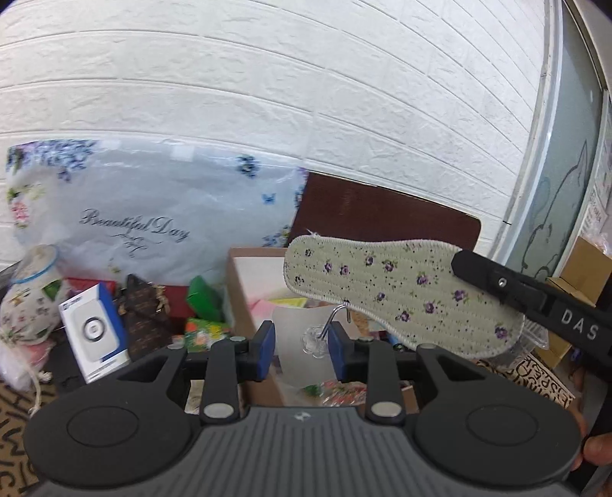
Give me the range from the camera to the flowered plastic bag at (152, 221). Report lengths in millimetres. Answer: 367 millimetres.
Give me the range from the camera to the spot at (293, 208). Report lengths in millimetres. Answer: 427 millimetres.
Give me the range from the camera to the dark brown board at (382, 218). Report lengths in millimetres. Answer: 495 millimetres.
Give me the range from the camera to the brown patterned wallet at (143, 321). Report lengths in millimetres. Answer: 294 millimetres.
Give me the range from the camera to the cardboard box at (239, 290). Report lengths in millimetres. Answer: 328 millimetres.
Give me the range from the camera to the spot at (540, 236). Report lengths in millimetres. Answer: 862 millimetres.
